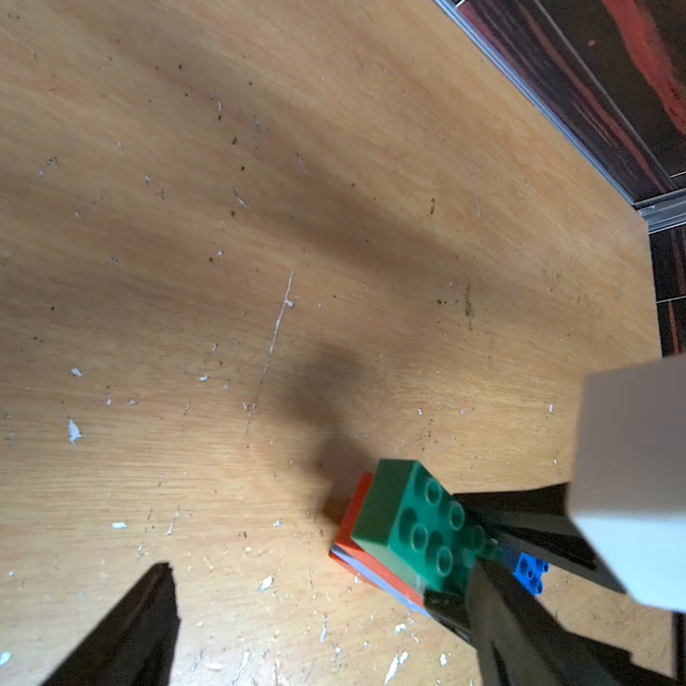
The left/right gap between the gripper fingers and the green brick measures 37 mm to the right.
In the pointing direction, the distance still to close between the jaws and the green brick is 45 mm.
